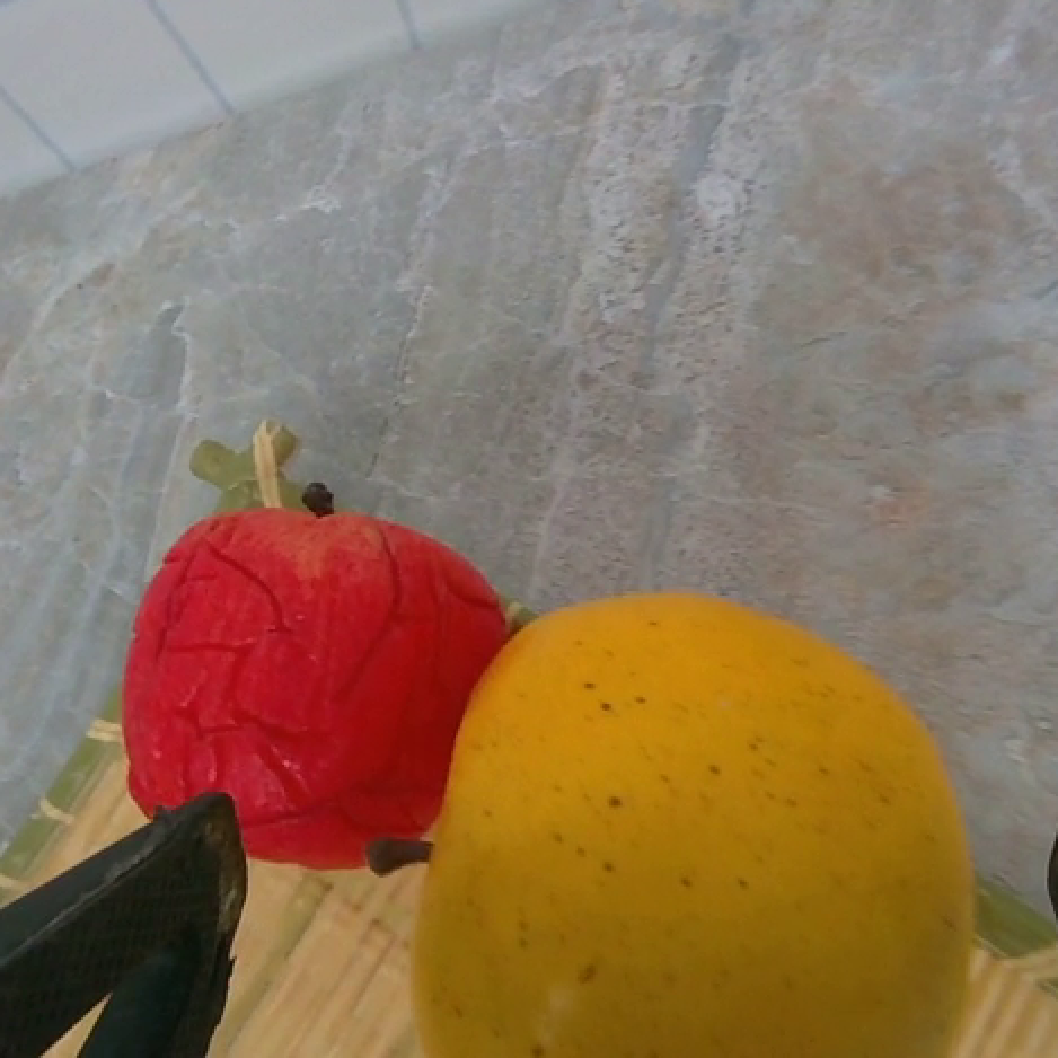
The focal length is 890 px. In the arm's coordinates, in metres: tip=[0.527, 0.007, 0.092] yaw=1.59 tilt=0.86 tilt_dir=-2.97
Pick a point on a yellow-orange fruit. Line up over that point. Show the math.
Yellow-orange fruit: pixel (693, 844)
Where the gripper would land: (649, 840)
Error right in the image ~ 0.005 m
Error up in the image ~ -0.001 m
Image right, in the arm's axes = (cos(yaw), sin(yaw)) = (cos(1.59), sin(1.59)) = (-0.019, 1.000)
Image up, in the arm's axes = (-sin(yaw), cos(yaw)) = (-1.000, -0.019)
Move = error right * image right + error up * image up = 0.005 * (-0.019, 1.000) + (-0.001) * (-1.000, -0.019) = (0.001, 0.005) m
New position = tip + move = (0.527, 0.007) + (0.001, 0.005) = (0.528, 0.012) m
Distance to move = sqrt(0.001**2 + 0.005**2) = 0.005 m
Lined up already (within 0.02 m)? 0.005 < 0.02, so yes
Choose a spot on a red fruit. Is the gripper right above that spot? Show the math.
Red fruit: pixel (307, 673)
Where the gripper would land: (649, 840)
Error right in the image ~ -0.053 m
Error up in the image ~ 0.024 m
Image right, in the arm's axes = (cos(yaw), sin(yaw)) = (cos(1.59), sin(1.59)) = (-0.019, 1.000)
Image up, in the arm's axes = (-sin(yaw), cos(yaw)) = (-1.000, -0.019)
Move = error right * image right + error up * image up = -0.053 * (-0.019, 1.000) + 0.024 * (-1.000, -0.019) = (-0.023, -0.053) m
New position = tip + move = (0.527, 0.007) + (-0.023, -0.053) = (0.504, -0.046) m
Distance to move = sqrt((-0.023)**2 + (-0.053)**2) = 0.058 m
Lined up (within 0.02 m)? 0.058 >= 0.02, so no
